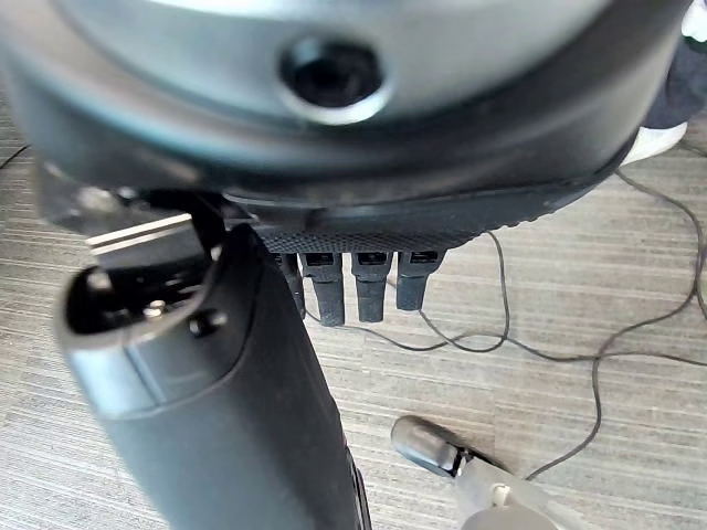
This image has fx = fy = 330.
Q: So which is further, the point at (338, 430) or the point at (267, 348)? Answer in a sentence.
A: The point at (338, 430) lies farther out.
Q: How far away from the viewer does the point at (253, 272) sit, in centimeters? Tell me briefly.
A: Depth: 6.2 centimetres.
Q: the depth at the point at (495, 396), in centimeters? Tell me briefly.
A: Somewhere near 61.7 centimetres.
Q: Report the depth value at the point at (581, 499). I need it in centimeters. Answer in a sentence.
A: The depth is 55.5 centimetres.
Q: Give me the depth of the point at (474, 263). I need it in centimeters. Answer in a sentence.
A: It's about 69.3 centimetres away.
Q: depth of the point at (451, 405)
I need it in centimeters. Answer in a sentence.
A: That's 62.8 centimetres.
